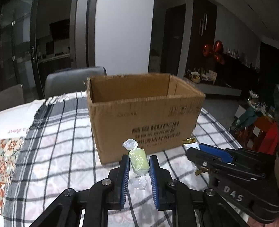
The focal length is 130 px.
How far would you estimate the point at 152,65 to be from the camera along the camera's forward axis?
11.085 feet

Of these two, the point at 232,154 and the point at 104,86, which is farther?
the point at 104,86

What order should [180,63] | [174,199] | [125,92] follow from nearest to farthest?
[174,199] → [125,92] → [180,63]

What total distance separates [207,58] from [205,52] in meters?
0.179

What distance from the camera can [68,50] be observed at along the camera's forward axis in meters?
2.712

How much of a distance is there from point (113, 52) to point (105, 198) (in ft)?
4.451

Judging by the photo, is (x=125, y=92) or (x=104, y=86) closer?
(x=104, y=86)

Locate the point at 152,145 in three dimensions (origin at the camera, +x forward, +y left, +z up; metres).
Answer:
(0.267, -0.029, -0.068)

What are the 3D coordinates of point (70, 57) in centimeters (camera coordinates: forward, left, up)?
(256.2, 171.0, 143.8)

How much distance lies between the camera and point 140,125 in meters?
0.220

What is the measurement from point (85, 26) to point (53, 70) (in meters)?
2.260

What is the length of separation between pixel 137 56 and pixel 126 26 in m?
0.370

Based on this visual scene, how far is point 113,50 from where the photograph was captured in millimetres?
1183

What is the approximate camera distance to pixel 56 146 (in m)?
0.281

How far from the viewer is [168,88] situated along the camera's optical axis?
1.216 ft

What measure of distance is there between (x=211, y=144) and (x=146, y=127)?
0.782ft

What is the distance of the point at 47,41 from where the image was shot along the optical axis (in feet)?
7.799

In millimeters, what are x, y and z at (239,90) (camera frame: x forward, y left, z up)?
(2585, -2729, 724)

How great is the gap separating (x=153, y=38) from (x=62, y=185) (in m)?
3.768

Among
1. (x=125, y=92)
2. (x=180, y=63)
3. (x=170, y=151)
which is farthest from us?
(x=180, y=63)

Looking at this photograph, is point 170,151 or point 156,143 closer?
point 156,143

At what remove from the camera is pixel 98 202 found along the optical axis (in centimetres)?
5.5

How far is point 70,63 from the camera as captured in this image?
2629 millimetres
